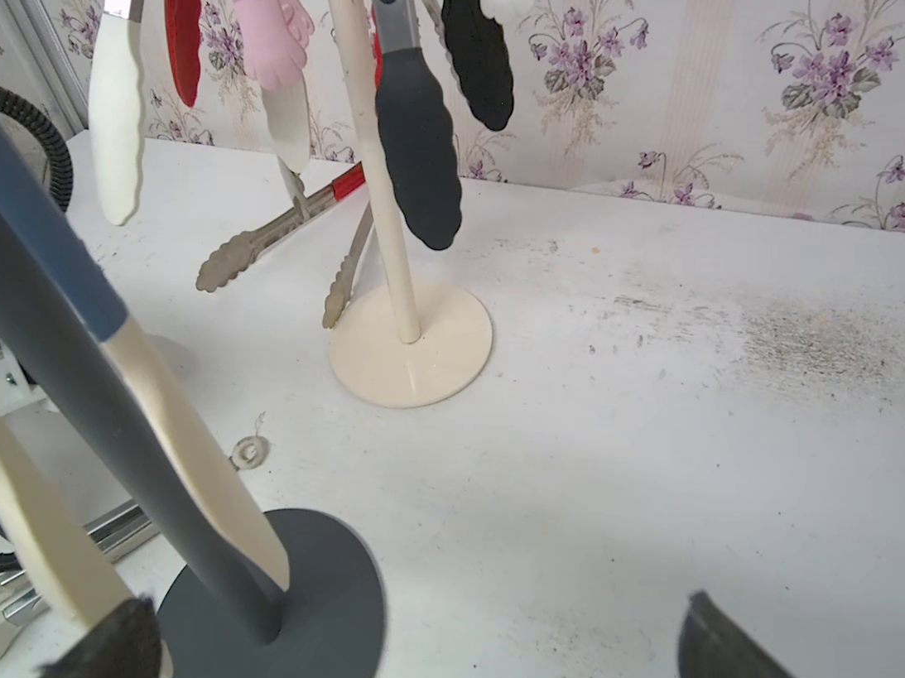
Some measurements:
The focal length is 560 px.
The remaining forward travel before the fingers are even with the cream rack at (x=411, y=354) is 13.2 inches.
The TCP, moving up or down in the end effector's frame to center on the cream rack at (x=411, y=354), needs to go 5.7 inches down.
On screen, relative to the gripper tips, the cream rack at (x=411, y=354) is higher.
